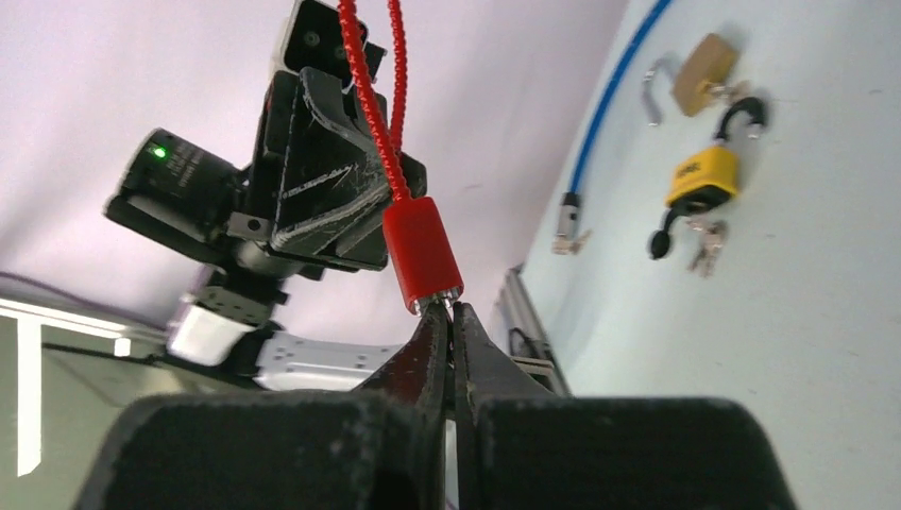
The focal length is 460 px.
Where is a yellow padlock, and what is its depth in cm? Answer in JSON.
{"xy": [704, 175], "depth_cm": 31.7}
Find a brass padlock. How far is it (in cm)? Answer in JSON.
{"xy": [699, 84], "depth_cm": 37.5}
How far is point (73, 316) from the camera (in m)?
0.766
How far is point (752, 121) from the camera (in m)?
0.312
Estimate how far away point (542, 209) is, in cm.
78.8
